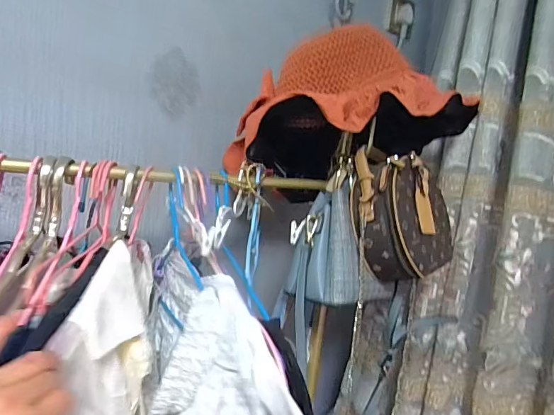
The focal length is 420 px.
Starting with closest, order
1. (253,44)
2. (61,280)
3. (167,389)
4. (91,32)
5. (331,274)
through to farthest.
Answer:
1. (61,280)
2. (167,389)
3. (331,274)
4. (91,32)
5. (253,44)

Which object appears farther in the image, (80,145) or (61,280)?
(80,145)

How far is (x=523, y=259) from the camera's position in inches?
29.02

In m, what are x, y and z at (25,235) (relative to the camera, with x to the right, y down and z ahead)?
(-0.273, 0.030, 0.457)

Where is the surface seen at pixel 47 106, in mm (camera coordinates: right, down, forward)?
(-350, -154, 642)

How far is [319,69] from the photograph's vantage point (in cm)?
63.1

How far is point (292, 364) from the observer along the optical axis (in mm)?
424

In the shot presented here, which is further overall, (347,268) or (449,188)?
(449,188)

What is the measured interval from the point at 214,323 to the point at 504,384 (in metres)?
0.61

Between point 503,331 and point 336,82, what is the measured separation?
523 mm

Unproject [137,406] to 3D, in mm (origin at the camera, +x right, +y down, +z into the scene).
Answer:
(-157, 224, 473)

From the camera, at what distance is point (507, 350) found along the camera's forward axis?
29.59 inches

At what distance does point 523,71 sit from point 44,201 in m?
0.78

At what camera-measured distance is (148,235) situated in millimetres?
743

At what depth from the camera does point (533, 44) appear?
0.72 meters

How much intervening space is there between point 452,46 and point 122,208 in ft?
2.26

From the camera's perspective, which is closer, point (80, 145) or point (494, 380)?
point (80, 145)

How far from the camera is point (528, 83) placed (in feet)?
2.41

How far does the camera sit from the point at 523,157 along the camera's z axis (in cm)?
72.9

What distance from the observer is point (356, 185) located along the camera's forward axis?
23.48 inches

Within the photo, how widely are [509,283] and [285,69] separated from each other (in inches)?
20.97

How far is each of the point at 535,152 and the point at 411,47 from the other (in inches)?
21.13

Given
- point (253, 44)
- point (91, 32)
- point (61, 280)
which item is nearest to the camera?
point (61, 280)
